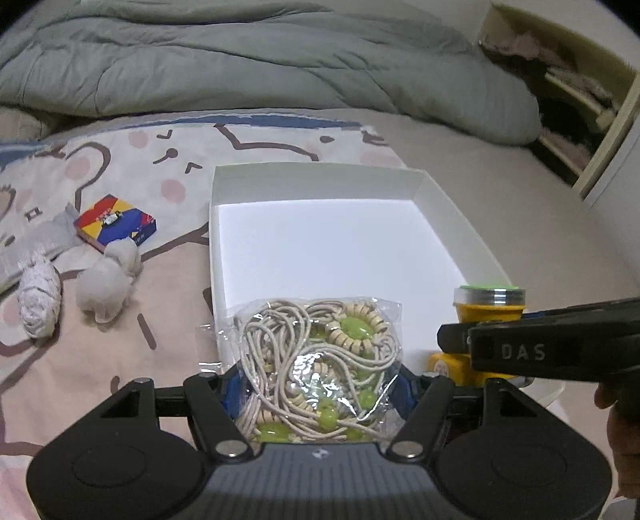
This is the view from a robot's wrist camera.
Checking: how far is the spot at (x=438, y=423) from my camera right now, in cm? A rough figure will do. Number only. 7
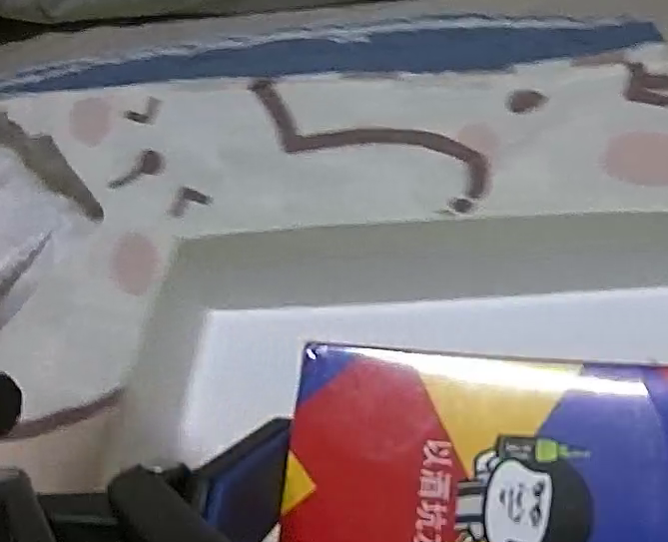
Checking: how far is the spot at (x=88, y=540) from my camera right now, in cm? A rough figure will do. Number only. 9
